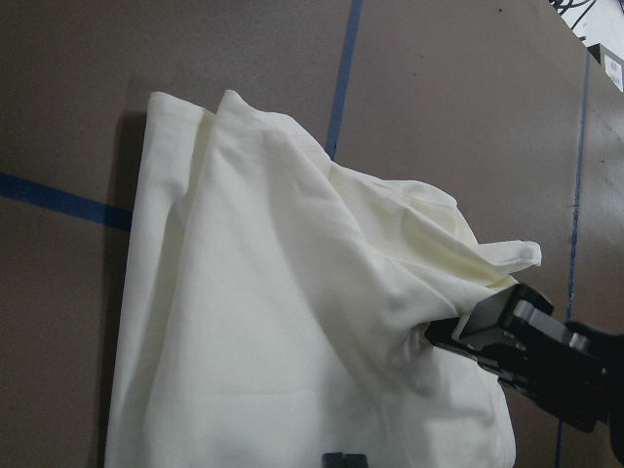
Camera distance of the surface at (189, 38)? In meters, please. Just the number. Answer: 0.257
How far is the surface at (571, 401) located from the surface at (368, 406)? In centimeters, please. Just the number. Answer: 11.3
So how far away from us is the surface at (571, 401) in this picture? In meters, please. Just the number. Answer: 0.229
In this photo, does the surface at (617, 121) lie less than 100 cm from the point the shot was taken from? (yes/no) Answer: Yes.
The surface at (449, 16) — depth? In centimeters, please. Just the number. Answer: 41.8
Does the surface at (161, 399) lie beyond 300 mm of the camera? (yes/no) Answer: No.
